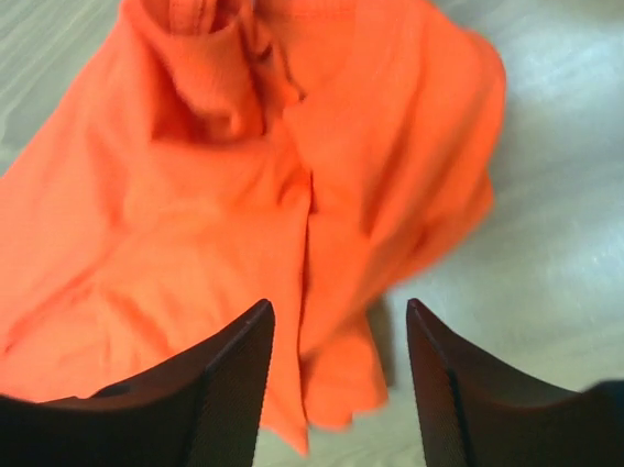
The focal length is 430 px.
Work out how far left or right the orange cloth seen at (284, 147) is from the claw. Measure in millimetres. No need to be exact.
left: 27
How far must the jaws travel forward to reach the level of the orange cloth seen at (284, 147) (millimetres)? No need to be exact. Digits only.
89
